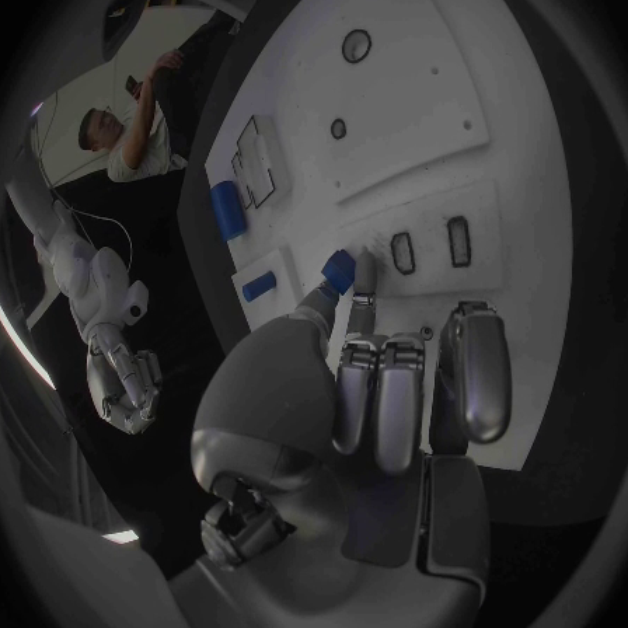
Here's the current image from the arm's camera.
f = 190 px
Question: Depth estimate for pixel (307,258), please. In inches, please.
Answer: approximately 7.4in

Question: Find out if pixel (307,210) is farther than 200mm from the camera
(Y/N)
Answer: N

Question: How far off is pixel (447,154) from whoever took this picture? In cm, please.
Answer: approximately 7.6cm

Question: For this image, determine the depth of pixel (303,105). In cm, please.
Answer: approximately 11.7cm

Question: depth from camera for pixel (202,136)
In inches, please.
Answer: approximately 10.1in

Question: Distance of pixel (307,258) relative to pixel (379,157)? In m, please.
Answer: approximately 0.105m

